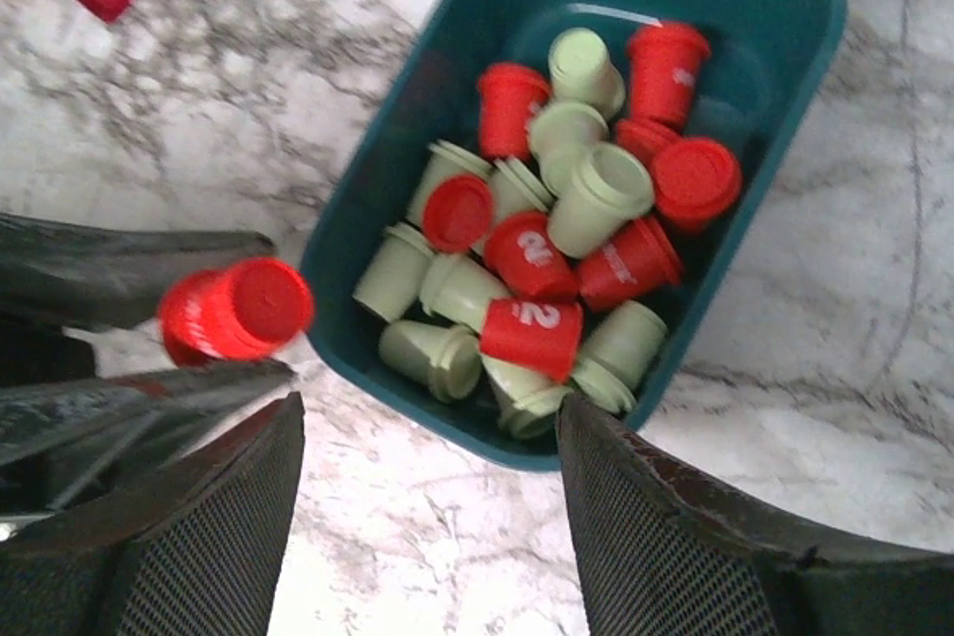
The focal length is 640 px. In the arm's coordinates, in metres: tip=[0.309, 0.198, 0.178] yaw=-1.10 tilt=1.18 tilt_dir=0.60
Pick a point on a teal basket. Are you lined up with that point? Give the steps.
Teal basket: at (768, 4)
Going straight down, the gripper lands at: (504, 457)
Offset right in the image ≈ 0.121 m
Offset up in the image ≈ 0.193 m
Image right, in the arm's axes = (cos(yaw), sin(yaw)) = (cos(-1.10), sin(-1.10)) = (0.454, -0.891)
Image up, in the arm's axes = (-sin(yaw), cos(yaw)) = (0.891, 0.454)
Move = offset right · image right + offset up · image up = 0.121 · (0.454, -0.891) + 0.193 · (0.891, 0.454) = (0.227, -0.020) m
New position = tip + move = (0.309, 0.198) + (0.227, -0.020) = (0.536, 0.178) m
Distance to move = √(0.227² + (-0.020)²) = 0.228 m
Lined up (within 0.02 m)? 0.228 ≥ 0.02, so no
